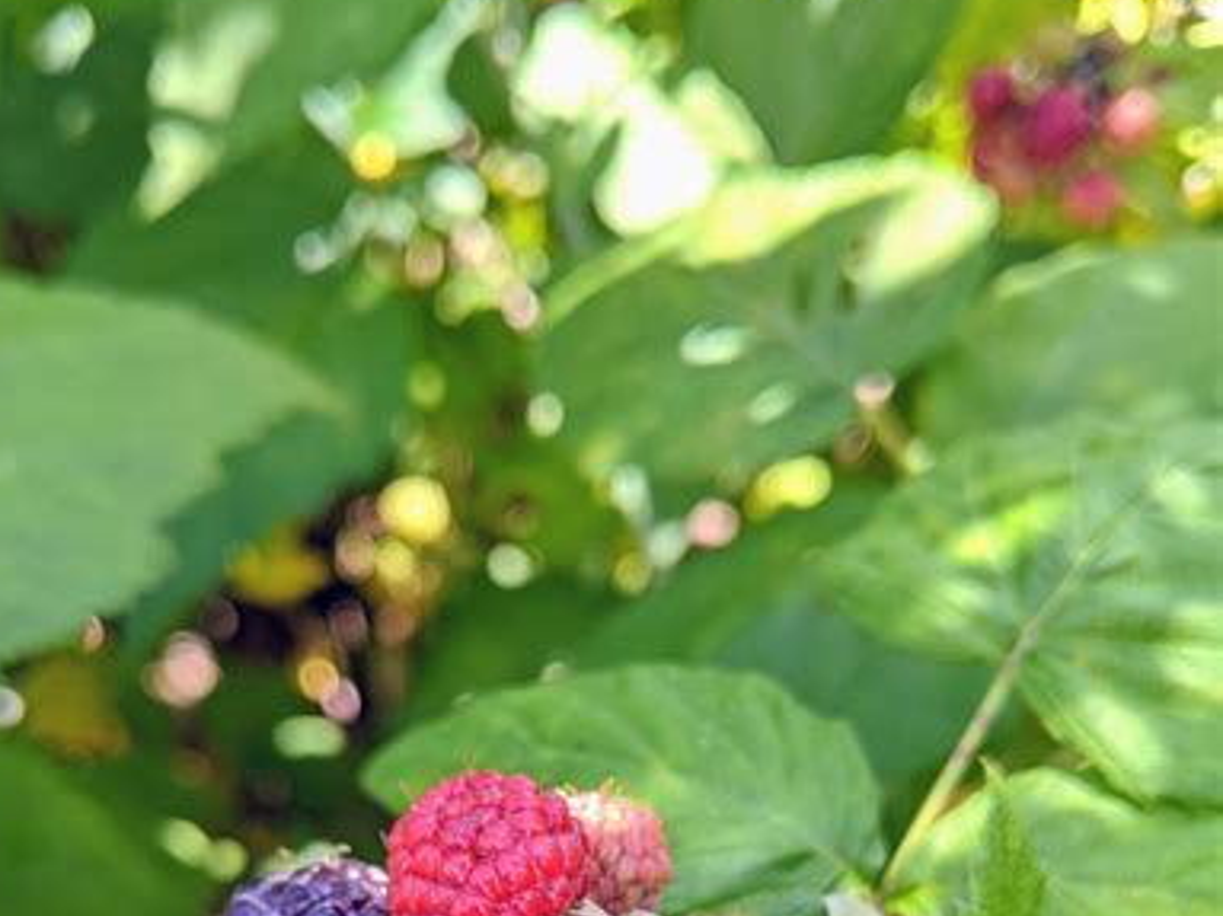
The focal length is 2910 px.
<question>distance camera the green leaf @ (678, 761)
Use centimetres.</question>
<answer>17.1 centimetres</answer>
